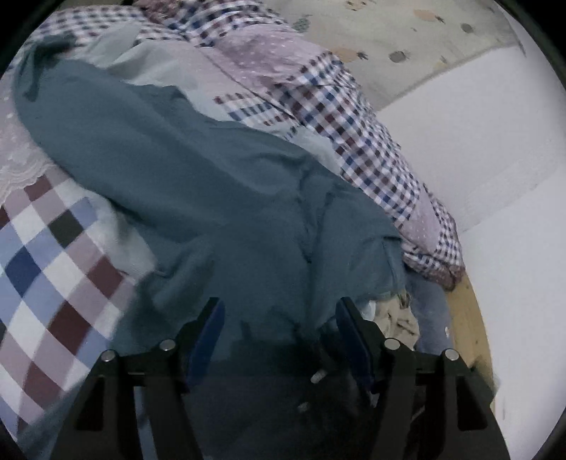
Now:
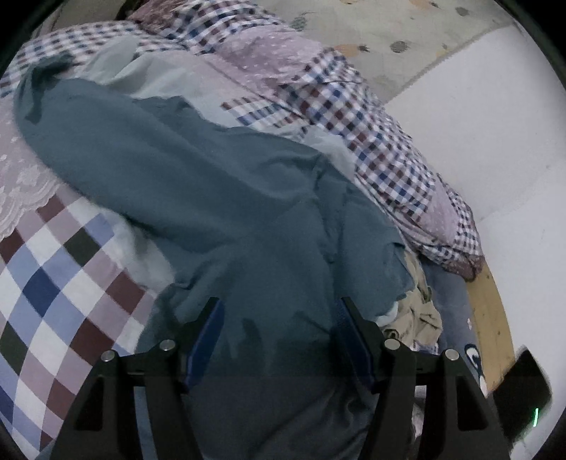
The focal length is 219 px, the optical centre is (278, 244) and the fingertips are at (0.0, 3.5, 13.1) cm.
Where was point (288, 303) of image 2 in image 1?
[265, 297]
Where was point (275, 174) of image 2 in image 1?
[262, 169]
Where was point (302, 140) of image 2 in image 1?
[291, 139]
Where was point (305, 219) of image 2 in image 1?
[286, 216]
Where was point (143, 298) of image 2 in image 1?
[121, 284]
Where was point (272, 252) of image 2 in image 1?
[252, 244]
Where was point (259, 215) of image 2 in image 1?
[242, 208]
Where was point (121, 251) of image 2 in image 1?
[104, 235]
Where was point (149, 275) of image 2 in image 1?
[129, 261]
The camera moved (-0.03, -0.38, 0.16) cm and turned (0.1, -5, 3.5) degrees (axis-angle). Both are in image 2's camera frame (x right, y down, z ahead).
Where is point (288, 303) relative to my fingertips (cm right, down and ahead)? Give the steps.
In image 1: (265, 297)
Lens distortion: small
With the camera's turn undone = (265, 297) rotated by (-0.1, 5, -3.5) degrees = (287, 297)
Shift in y = 297 - 303 = -6 px, too small to triangulate
Estimated depth: about 16.6 cm
Right of the camera = (x - centre x) * depth / focal length = (288 - 278) * 16.6 / 219 = 0.8 cm
Down from the camera = (y - centre y) * depth / focal length = (303 - 244) * 16.6 / 219 = 4.5 cm
Offset = (right, down, depth) - fingertips = (0.8, 4.5, 16.6) - (0.0, 3.5, 13.1) = (0.8, 1.0, 3.5) cm
Between the fingers? no
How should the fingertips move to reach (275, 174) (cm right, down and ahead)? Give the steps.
In image 1: (262, 169)
Lens distortion: small
With the camera's turn undone = (262, 169) rotated by (-0.1, 5, -3.5) degrees = (277, 170)
Shift in y = 170 - 174 = -4 px, too small to triangulate
Estimated depth: about 20.3 cm
Right of the camera: about -0.3 cm
Down from the camera: about -6.8 cm
Offset = (right, down, depth) - fingertips = (-0.3, -6.8, 20.3) - (0.0, 3.5, 13.1) = (-0.3, -10.3, 7.2) cm
Between the fingers? no
